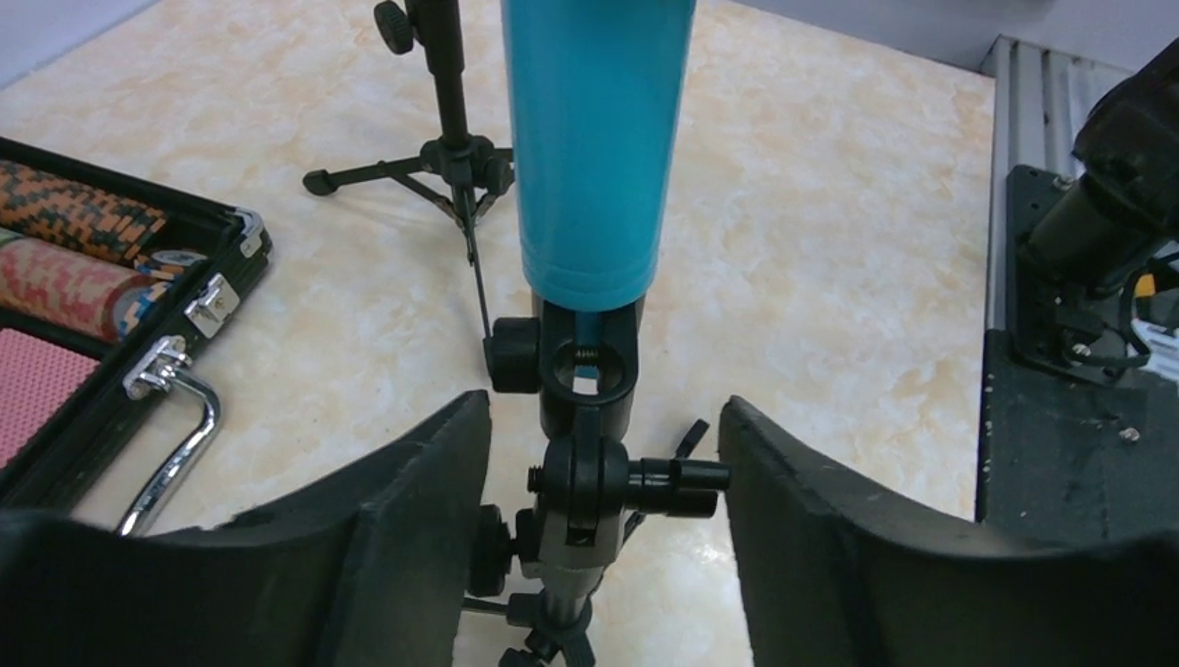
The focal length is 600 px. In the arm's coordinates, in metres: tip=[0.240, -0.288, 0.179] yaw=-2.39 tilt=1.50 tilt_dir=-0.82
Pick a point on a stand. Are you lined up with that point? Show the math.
Stand: pixel (460, 156)
Where the gripper would land, going straight down: (599, 411)
Gap right in the picture ~ -0.073 m
Gap up in the picture ~ 0.205 m
Picture right, in the arm's axes = (cos(yaw), sin(yaw)) = (cos(-2.39), sin(-2.39)) = (-0.731, -0.683)
Picture up, in the arm's axes = (-sin(yaw), cos(yaw)) = (0.683, -0.731)
Move = gap right * picture right + gap up * picture up = -0.073 * (-0.731, -0.683) + 0.205 * (0.683, -0.731) = (0.193, -0.100) m
Goal = tip + move = (0.240, -0.288) + (0.193, -0.100) = (0.433, -0.388) m
Distance to move = sqrt(0.193**2 + (-0.100)**2) = 0.217 m
Lined up (within 0.02 m)? 0.217 >= 0.02, so no
